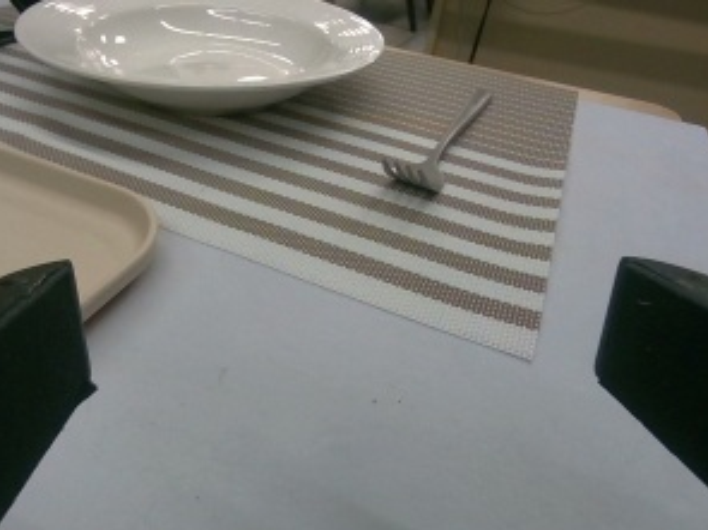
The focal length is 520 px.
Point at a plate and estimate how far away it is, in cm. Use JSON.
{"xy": [217, 56], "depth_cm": 35.5}
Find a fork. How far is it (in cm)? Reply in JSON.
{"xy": [409, 171], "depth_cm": 22.4}
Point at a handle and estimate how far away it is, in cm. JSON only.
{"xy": [478, 101], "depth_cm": 34.6}
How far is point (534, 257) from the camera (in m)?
0.219
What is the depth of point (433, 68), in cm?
40.1
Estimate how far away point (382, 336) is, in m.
0.178
